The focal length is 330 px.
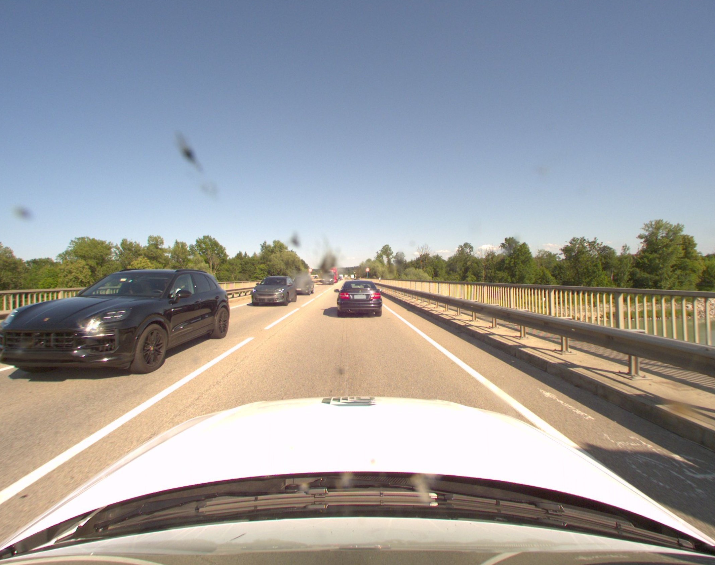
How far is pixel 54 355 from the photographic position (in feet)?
14.6

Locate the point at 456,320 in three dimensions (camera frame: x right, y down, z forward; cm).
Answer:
(304, 116, 1036)

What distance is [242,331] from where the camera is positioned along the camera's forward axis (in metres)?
9.34

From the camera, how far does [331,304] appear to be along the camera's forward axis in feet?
61.8

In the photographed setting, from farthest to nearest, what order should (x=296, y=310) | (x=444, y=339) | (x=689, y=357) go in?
(x=296, y=310), (x=444, y=339), (x=689, y=357)

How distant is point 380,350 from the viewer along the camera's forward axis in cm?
689

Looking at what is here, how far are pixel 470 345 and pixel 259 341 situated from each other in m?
4.86

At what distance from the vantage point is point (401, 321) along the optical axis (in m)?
11.4

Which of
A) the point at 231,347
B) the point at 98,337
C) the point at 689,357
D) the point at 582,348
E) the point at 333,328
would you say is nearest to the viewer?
the point at 689,357

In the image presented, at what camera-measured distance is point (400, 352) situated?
6745mm

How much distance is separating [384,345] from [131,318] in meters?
4.89

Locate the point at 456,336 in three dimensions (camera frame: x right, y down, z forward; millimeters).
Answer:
(2523, 1373, 8607)

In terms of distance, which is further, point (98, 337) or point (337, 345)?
point (337, 345)

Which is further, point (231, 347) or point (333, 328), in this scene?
point (333, 328)

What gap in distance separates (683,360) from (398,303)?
52.6ft

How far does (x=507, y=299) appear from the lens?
10.2 meters

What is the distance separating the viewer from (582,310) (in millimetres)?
7004

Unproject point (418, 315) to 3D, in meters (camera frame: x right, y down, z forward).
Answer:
(2.37, 1.30, 13.14)

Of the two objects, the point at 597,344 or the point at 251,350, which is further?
the point at 251,350

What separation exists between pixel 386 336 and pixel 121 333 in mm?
5761

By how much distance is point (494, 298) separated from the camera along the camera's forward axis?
10989 mm

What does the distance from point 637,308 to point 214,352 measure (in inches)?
305

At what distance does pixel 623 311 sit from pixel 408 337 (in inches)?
166
